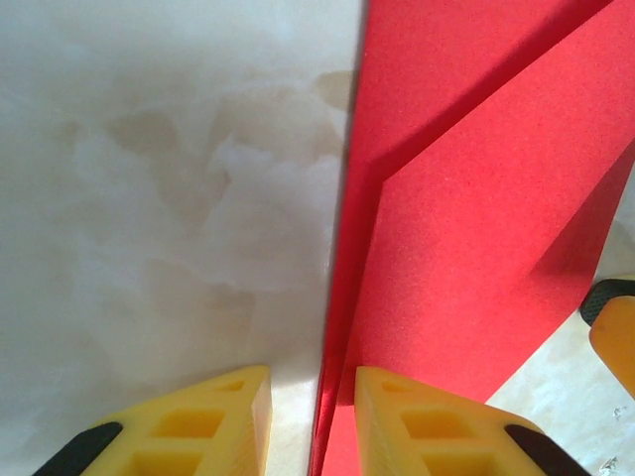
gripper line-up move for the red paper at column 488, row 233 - 4.4 centimeters right, then 3.1 centimeters up
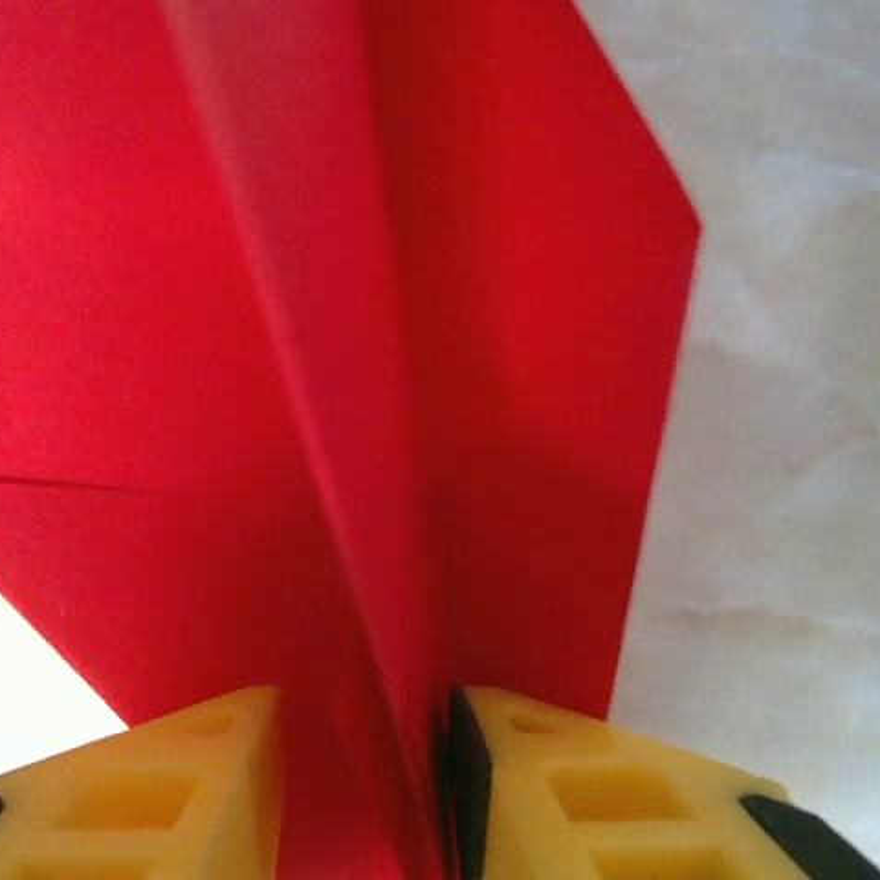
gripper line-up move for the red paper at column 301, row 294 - 0.9 centimeters left, then 4.9 centimeters up
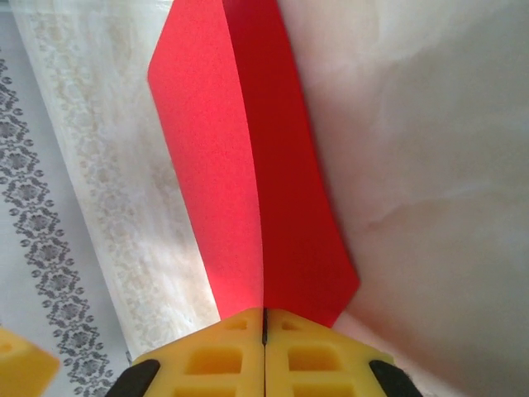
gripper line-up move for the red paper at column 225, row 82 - 1.3 centimeters left, then 6.2 centimeters up
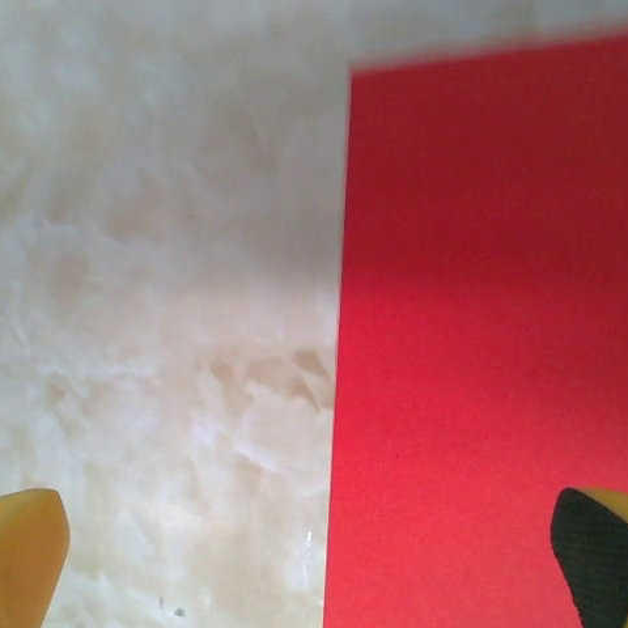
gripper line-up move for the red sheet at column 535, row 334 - 6.1 centimeters right, then 0.7 centimeters up
